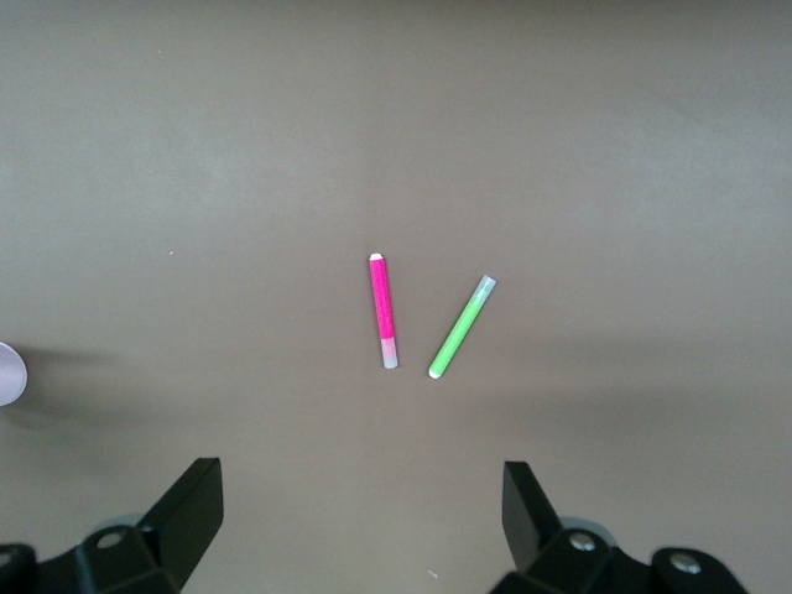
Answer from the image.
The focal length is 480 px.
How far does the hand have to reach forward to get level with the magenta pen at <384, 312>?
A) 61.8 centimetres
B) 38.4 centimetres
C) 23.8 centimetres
B)
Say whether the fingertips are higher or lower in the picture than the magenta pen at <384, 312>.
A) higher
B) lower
B)
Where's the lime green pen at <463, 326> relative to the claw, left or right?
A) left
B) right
B)
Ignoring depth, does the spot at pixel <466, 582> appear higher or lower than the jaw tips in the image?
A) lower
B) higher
A)
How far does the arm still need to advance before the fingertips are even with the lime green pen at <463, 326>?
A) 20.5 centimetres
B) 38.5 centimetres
B)
